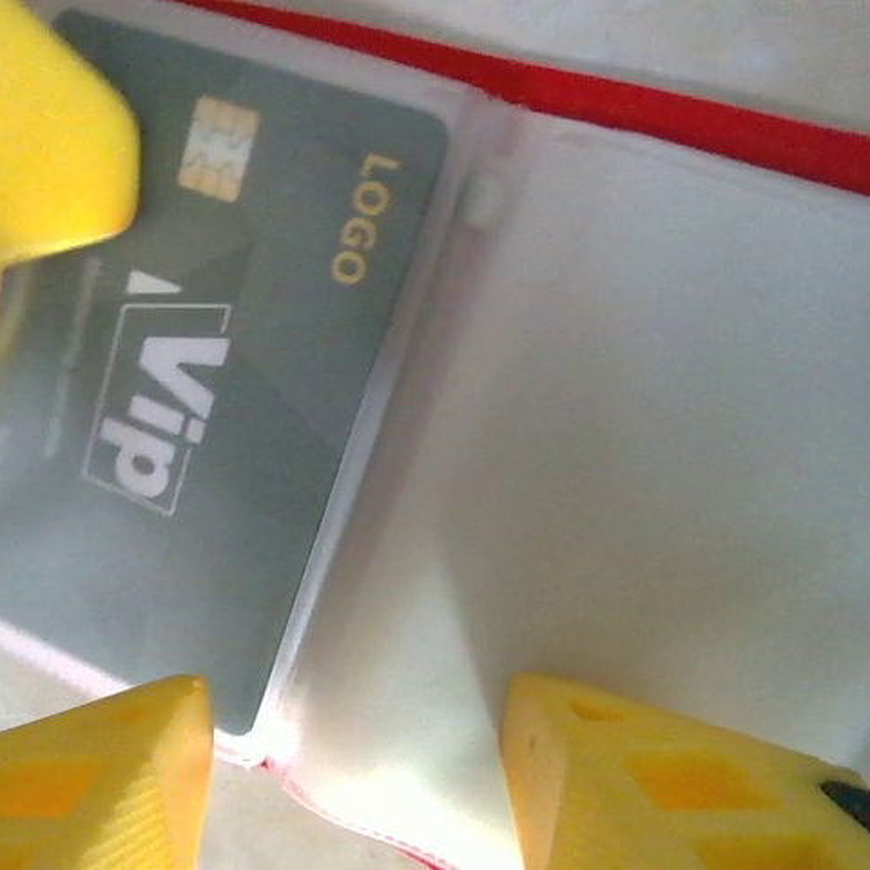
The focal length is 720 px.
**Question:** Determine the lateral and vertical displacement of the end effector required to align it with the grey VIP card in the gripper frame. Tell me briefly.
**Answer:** Shift it 0.024 m left and 0.041 m up.

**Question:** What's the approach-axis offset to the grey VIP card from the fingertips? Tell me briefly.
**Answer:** Roughly 0.021 m.

